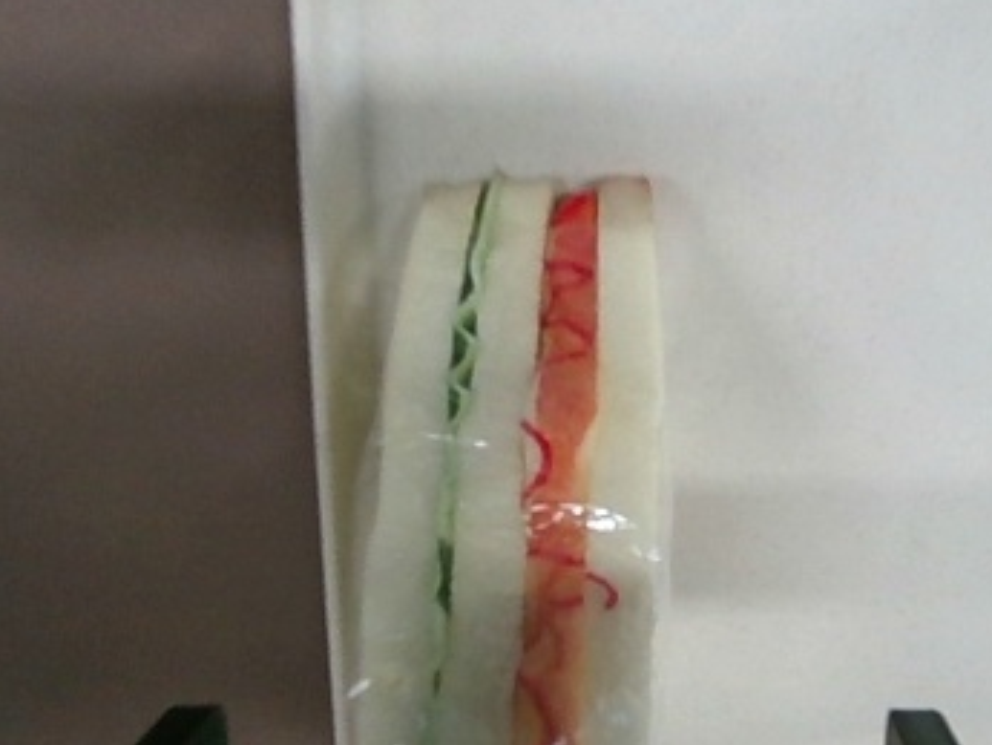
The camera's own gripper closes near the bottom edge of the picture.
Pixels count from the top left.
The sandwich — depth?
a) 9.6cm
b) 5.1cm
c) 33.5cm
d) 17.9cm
d
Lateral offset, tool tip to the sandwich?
Left: 1.0cm.
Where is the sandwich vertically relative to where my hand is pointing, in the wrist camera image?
Up: 1.0cm.
